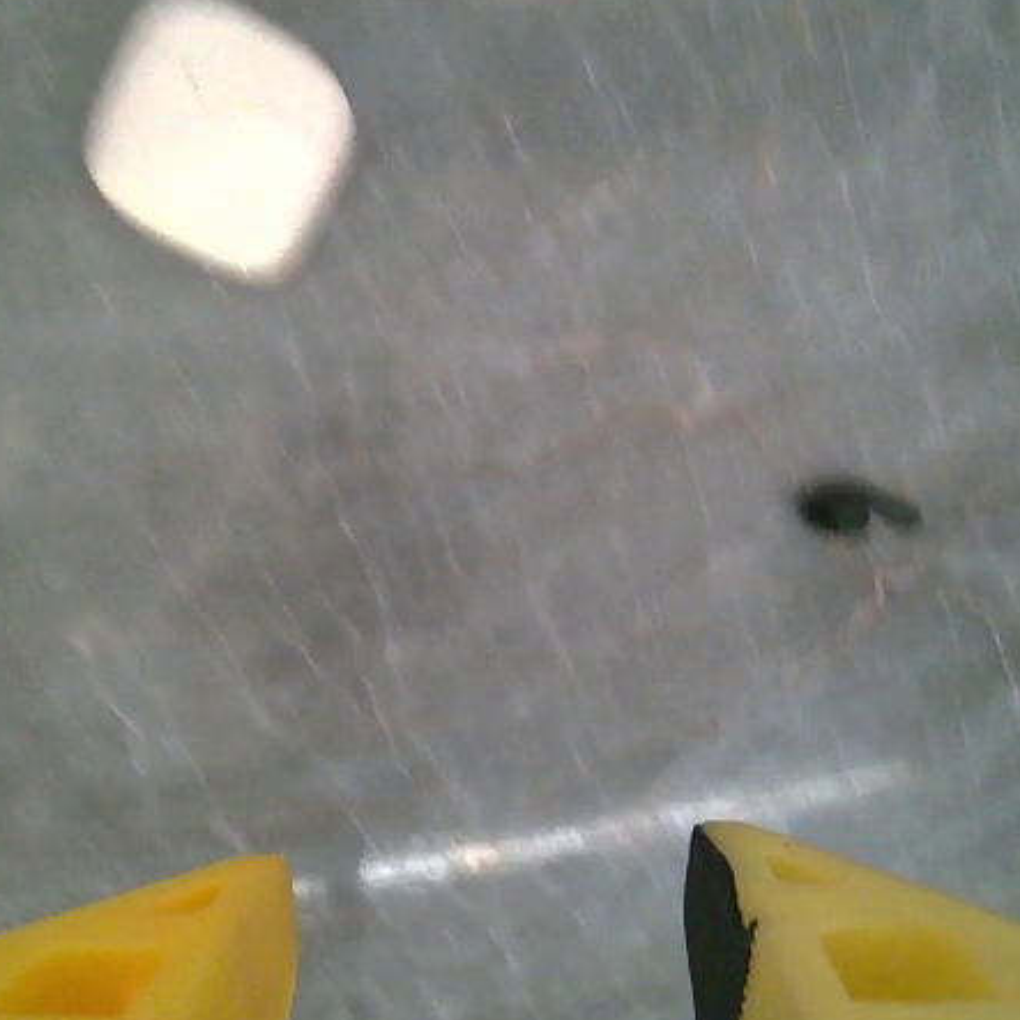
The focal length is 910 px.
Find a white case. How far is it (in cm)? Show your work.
Pixel: (222, 130)
Endpoints: (161, 240), (278, 29)
Size in the image = √((278 - 161)² + (240 - 29)²) = 241 px
Real size ≈ 4.7 cm
Distance = focal length × real size / size in the image = 910 × 4.7 / 241 = 17.7 cm
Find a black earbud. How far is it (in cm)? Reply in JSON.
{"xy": [857, 510], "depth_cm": 22.2}
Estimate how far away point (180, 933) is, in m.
0.070
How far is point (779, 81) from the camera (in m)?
0.206
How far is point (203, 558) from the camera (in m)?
0.204
